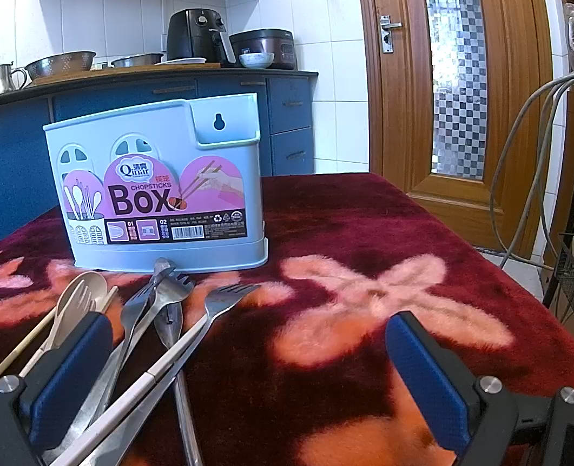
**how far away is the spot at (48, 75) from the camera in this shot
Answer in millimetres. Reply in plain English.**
Its depth is about 639 mm.

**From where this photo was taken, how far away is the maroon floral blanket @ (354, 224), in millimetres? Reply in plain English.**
The maroon floral blanket @ (354, 224) sits about 351 mm away.

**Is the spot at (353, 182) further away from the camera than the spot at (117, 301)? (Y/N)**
Y.

